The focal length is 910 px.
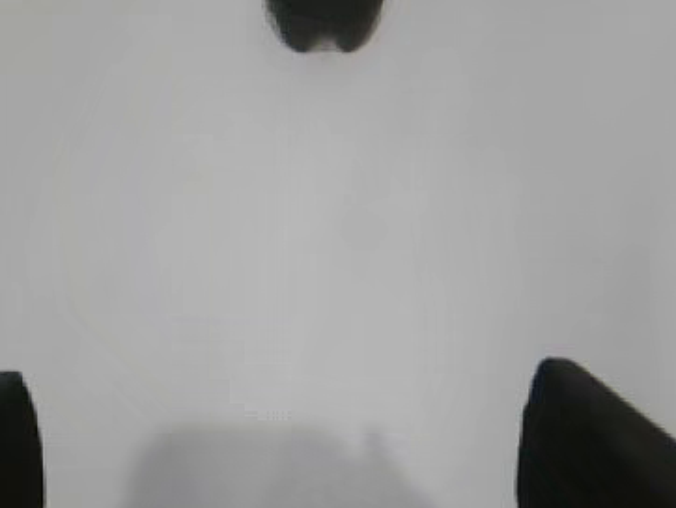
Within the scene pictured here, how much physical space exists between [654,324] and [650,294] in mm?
14

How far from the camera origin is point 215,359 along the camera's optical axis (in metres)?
0.379

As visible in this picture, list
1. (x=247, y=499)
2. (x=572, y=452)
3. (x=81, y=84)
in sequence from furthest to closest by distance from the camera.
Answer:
1. (x=81, y=84)
2. (x=247, y=499)
3. (x=572, y=452)

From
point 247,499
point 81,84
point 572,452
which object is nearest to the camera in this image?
point 572,452

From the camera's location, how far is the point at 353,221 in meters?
0.415

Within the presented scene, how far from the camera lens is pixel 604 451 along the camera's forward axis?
0.096 meters

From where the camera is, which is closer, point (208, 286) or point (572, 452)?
point (572, 452)

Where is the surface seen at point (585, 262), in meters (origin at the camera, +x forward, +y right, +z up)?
(0.415, 0.110, -0.004)

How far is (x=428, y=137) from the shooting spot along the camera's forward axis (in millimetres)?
441

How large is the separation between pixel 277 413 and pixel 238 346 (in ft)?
0.110

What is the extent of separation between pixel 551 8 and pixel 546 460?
1.360 ft

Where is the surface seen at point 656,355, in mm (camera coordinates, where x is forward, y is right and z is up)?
(395, 134, -43)

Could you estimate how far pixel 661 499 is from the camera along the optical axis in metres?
0.086

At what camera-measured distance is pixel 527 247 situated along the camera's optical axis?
1.365 feet

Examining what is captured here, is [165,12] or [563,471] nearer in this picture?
[563,471]

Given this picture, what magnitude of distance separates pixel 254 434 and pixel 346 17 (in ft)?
0.690

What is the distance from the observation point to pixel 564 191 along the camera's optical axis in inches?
17.01

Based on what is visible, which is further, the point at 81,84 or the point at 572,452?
the point at 81,84

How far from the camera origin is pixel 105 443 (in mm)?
360

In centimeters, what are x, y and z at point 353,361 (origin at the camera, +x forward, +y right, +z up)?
(38.3, 0.7, -4.5)

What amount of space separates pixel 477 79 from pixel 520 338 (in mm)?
140

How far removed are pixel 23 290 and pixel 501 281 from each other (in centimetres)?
20.7

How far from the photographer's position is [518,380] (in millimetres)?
385
